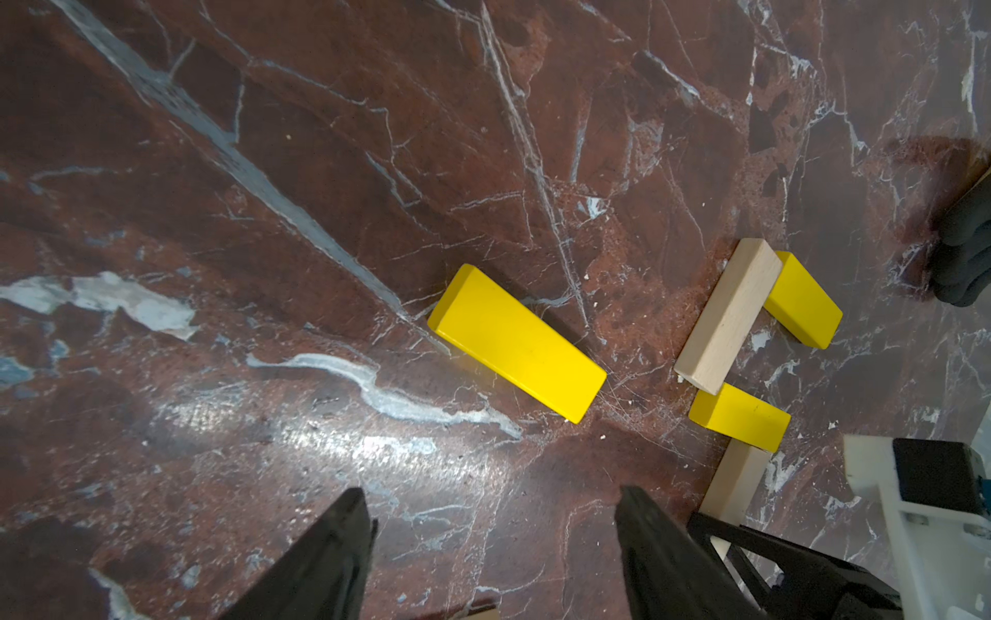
the yellow bar at (734, 414) horizontal side vs hand ... right
planar fingertip move to the yellow building block at (480, 319) ... 0.6 centimetres left and 1.9 centimetres up
jaw tips to the yellow building block at (480, 319) forward along the gripper's pointing direction ... 6.5 centimetres
